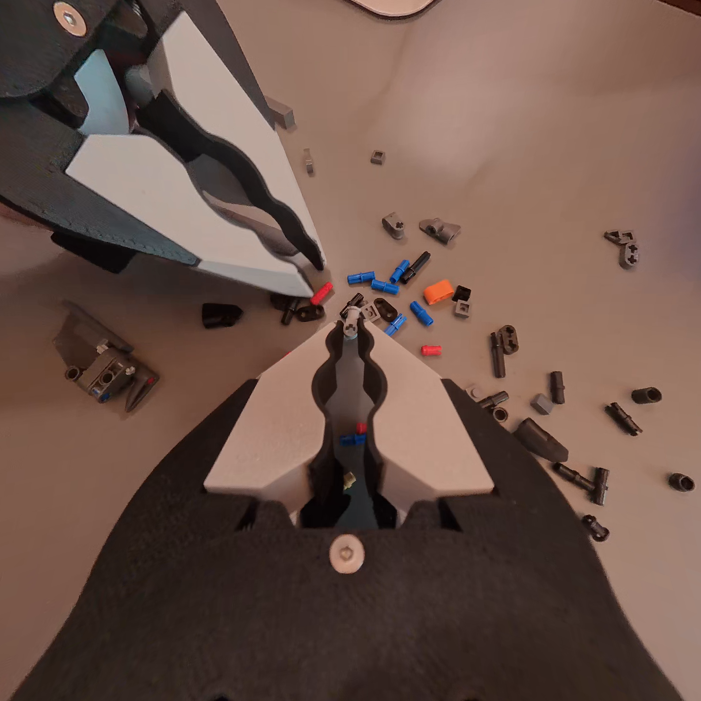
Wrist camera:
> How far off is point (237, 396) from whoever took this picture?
3.4 inches
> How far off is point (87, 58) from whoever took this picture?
3.6 inches
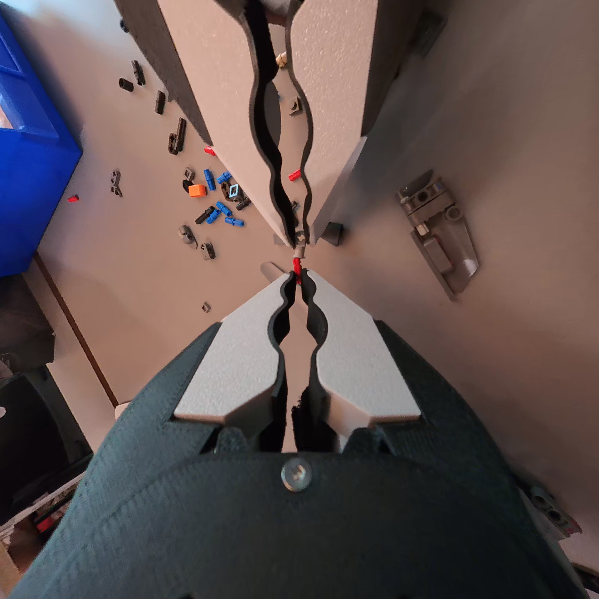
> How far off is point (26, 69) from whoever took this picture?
9.7 inches
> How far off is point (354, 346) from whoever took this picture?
3.3 inches
